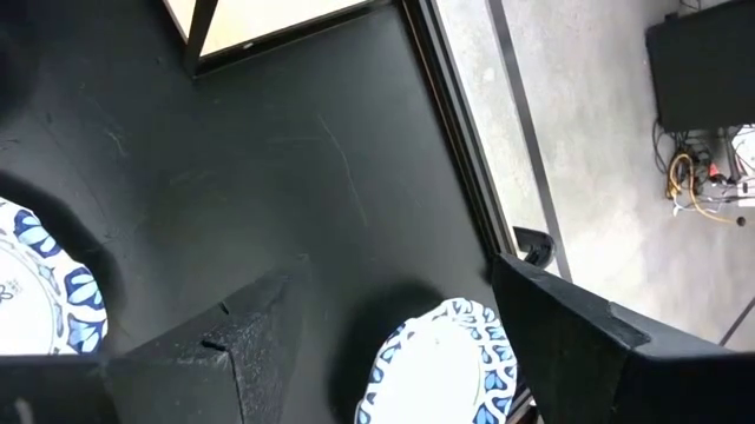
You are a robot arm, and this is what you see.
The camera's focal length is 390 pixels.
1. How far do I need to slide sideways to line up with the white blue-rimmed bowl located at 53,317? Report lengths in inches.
8.4 inches left.
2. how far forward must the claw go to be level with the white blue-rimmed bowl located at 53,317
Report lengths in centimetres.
10.2 centimetres.
